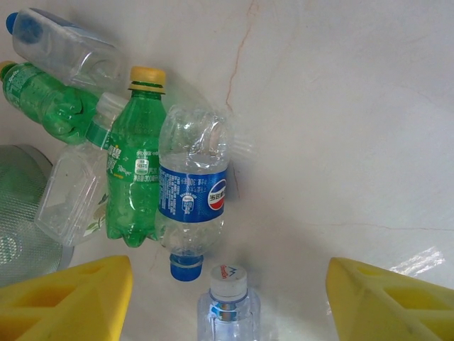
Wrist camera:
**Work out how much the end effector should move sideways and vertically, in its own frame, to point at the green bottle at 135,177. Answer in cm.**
left 7.9 and down 3.9

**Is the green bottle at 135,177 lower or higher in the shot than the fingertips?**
higher

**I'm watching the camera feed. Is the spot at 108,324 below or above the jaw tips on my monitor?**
below

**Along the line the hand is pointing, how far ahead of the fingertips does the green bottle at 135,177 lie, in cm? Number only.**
13.8

